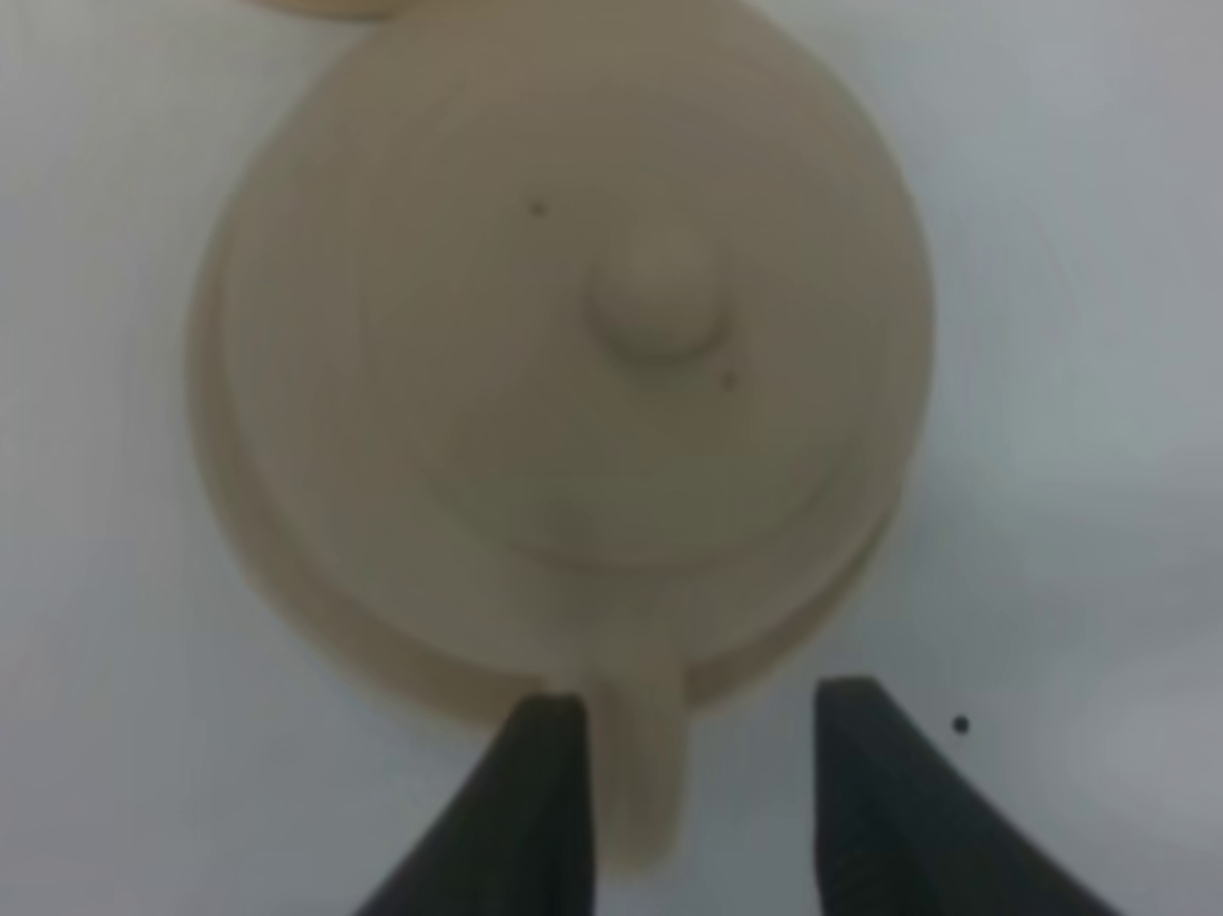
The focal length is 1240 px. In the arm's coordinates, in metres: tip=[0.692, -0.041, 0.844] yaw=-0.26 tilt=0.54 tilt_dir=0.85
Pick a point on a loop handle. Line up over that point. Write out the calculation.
Loop handle: at (640, 753)
Going straight down, the gripper lands at: (516, 658)
Gap right in the picture ~ 0.022 m
Gap up in the picture ~ -0.015 m
Picture right, in the arm's axes = (cos(yaw), sin(yaw)) = (cos(-0.26), sin(-0.26)) = (0.966, -0.257)
Picture up, in the arm's axes = (-sin(yaw), cos(yaw)) = (0.257, 0.966)
Move = gap right * picture right + gap up * picture up = 0.022 * (0.966, -0.257) + (-0.015) * (0.257, 0.966) = (0.017, -0.020) m
New position = tip + move = (0.692, -0.041) + (0.017, -0.020) = (0.709, -0.061) m
Distance to move = sqrt(0.017**2 + (-0.020)**2) = 0.026 m
Already lined up (within 0.02 m)? 0.026 >= 0.02, so no
